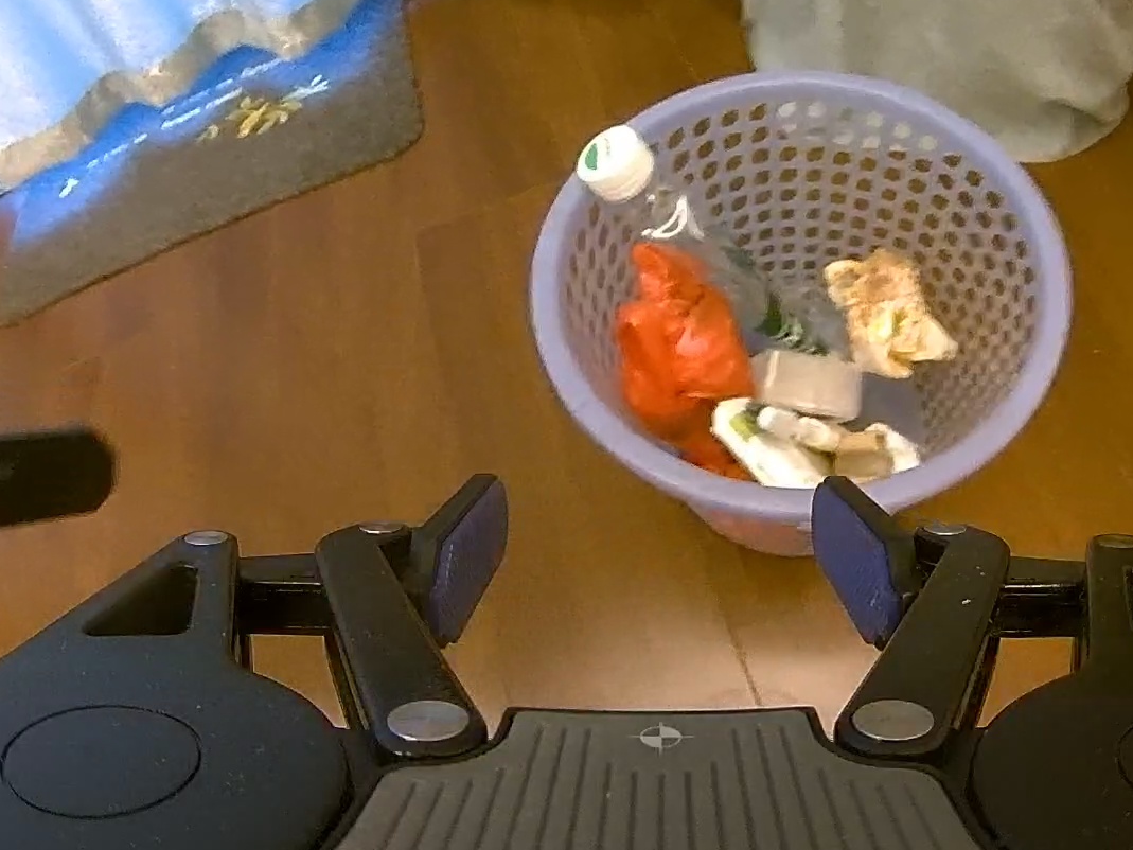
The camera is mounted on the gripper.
Sweeping your eyes across the image from left to right, which do you reach first, the crumpled paper wad or the white cap at x=616, y=162?
Answer:
the white cap
If you covered the half of the photo that doesn't show the part of the lavender perforated waste basket at x=979, y=248, which half would stay visible, left or right?
Answer:
right
Which is horizontally closer to the right edge of the image, the white cap at x=616, y=162 or the crumpled paper wad?
Answer:
the crumpled paper wad
